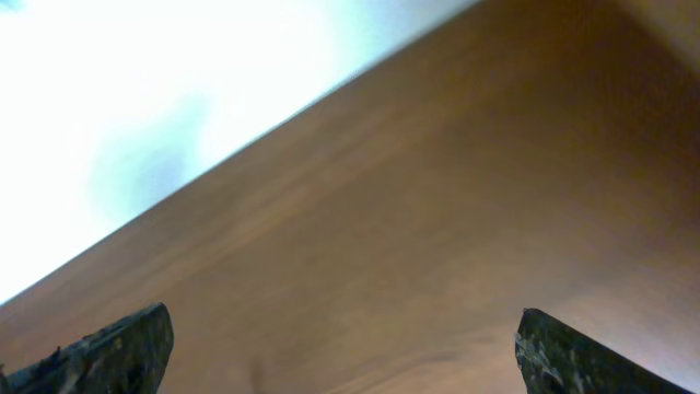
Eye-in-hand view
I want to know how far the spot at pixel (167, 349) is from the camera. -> 0.094 m from the camera.
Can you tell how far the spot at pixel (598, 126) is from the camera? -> About 0.449 m.
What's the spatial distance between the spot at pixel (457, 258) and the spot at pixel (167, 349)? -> Somewhere around 0.417 m.
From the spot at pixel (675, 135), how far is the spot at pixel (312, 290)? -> Around 0.498 m, point to point.
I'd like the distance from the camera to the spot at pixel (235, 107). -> Close to 0.512 m.
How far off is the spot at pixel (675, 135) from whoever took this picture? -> The depth is 0.421 m.
